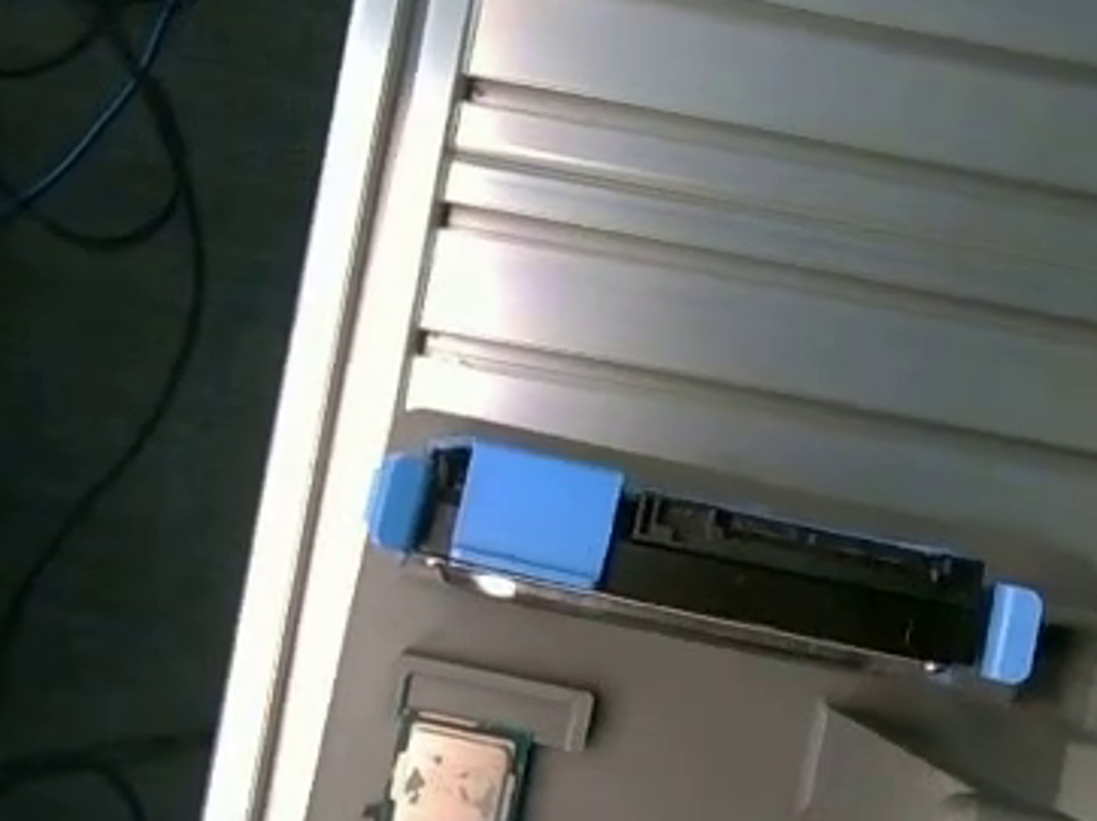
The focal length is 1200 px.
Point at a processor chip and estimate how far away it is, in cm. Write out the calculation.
Pixel: (453, 786)
Edge pixels: (392, 773), (514, 797)
Span in pixels = √((514 - 392)² + (797 - 773)²) = 124 px
Actual span ≈ 3.5 cm
Depth = focal length · actual span / span in pixels = 1200 · 3.5 / 124 = 33.9 cm
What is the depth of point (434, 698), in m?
0.341
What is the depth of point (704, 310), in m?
0.362
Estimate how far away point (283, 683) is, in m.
0.361
